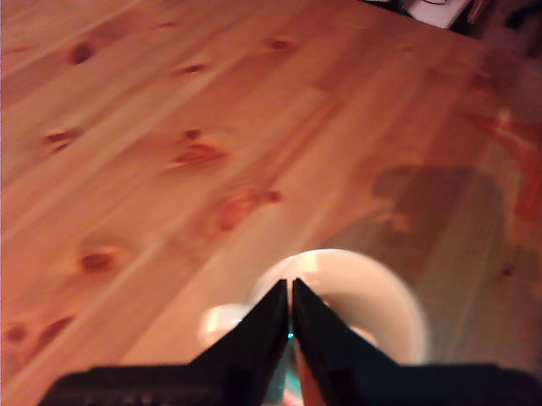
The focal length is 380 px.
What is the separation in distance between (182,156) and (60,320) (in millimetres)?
167

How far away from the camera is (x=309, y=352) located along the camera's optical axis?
0.089 metres

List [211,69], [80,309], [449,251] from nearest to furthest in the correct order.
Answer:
[80,309] < [449,251] < [211,69]

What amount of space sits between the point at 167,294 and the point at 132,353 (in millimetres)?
44

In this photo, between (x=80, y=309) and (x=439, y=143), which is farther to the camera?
(x=439, y=143)

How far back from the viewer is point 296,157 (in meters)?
0.363

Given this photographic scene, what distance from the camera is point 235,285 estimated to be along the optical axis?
0.285 metres

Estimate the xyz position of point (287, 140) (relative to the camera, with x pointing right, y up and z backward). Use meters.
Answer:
(0.014, 0.065, -0.376)

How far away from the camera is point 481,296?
28.6 centimetres

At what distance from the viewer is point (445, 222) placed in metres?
0.325

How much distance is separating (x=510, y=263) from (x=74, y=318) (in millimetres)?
328

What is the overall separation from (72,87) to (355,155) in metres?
0.306

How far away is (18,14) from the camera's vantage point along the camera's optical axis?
19.43 inches

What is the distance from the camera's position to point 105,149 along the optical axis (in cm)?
35.9

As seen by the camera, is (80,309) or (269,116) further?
(269,116)

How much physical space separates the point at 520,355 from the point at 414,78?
309 mm

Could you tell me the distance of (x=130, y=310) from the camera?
0.270 m

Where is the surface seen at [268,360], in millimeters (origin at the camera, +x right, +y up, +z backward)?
(-1, -33, -80)

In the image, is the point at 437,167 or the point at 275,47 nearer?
the point at 437,167

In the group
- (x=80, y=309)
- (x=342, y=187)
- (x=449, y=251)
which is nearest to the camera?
(x=80, y=309)

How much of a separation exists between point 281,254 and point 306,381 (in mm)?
207

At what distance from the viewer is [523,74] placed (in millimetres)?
458

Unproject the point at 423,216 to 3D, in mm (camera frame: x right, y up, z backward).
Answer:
(128, -9, -328)
